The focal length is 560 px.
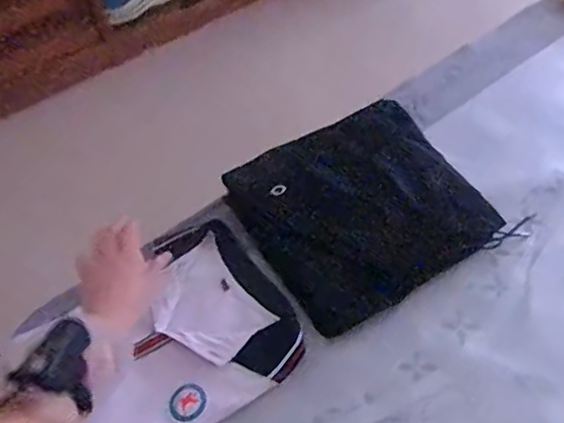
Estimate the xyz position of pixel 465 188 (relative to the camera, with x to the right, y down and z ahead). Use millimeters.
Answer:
(279, -35, 808)

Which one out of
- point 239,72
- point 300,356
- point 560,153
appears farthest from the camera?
point 239,72

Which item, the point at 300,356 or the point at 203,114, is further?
the point at 203,114

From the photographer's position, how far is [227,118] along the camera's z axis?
2.360m

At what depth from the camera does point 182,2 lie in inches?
75.01

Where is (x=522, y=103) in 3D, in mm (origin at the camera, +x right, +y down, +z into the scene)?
(452, -204, 988)

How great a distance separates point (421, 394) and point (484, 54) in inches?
27.59

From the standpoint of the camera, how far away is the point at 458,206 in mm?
797

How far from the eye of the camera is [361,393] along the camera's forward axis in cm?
68.0

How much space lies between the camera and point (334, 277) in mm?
748

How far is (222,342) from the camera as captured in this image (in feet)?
2.280

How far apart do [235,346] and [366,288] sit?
18.6 centimetres

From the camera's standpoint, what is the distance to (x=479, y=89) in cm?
100.0

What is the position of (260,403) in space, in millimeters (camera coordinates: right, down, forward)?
(-21, 226, 668)

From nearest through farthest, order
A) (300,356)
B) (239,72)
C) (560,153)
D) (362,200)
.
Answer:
(300,356) → (362,200) → (560,153) → (239,72)

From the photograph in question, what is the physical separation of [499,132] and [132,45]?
1.318m

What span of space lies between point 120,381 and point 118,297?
0.097 metres

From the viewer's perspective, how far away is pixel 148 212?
7.630 ft

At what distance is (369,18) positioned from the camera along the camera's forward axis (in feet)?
7.787

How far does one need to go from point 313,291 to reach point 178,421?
8.76 inches

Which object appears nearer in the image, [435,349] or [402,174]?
[435,349]

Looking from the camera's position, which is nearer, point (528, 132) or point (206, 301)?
point (206, 301)

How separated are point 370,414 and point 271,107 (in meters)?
1.910
